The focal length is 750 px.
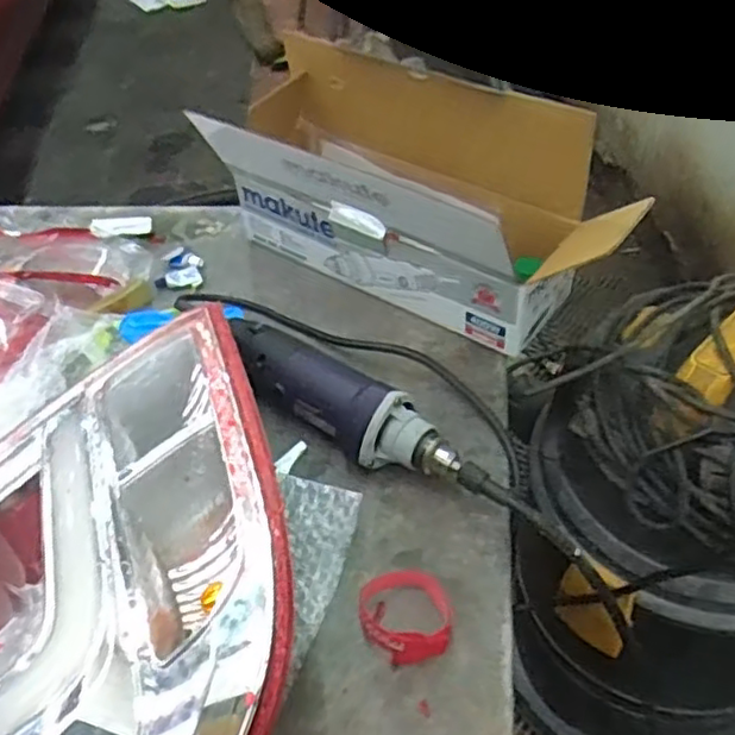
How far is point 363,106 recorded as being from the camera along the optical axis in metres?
0.69

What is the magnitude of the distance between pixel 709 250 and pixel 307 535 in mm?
1336

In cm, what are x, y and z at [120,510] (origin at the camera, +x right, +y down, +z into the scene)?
(-13.9, 8.1, 42.4)

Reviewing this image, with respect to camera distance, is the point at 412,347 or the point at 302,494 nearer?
the point at 302,494

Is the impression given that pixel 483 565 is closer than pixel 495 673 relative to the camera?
No

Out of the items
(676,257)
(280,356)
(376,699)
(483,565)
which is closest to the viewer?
(376,699)

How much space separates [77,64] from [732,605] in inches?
103.18

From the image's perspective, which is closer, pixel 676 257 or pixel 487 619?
pixel 487 619

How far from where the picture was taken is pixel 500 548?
51.8 cm

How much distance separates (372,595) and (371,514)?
6.9 cm

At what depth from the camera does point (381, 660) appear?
468 mm

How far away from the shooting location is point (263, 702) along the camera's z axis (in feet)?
1.18

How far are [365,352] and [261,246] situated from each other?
0.20 m

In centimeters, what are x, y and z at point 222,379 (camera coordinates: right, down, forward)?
(-9.4, 0.8, 48.8)

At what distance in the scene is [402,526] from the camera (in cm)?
53.2

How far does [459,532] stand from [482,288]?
0.20 m

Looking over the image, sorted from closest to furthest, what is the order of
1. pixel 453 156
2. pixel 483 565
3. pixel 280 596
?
pixel 280 596, pixel 483 565, pixel 453 156

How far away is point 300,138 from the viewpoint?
31.38 inches

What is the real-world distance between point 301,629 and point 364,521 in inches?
3.68

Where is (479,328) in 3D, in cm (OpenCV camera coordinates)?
(9.6, -3.3, 64.5)

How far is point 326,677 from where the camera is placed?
46.7cm

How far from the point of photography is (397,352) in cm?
63.6

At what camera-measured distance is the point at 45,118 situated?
237.9 centimetres
